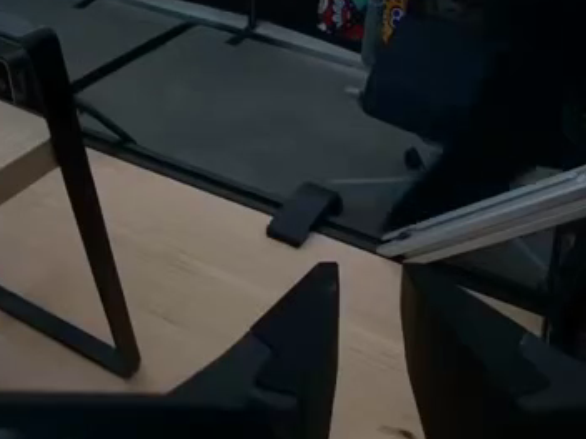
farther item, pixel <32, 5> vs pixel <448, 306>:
Pixel <32, 5>
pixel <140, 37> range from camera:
245 cm
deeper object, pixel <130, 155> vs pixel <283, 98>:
Pixel <283, 98>
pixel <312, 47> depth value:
239 cm
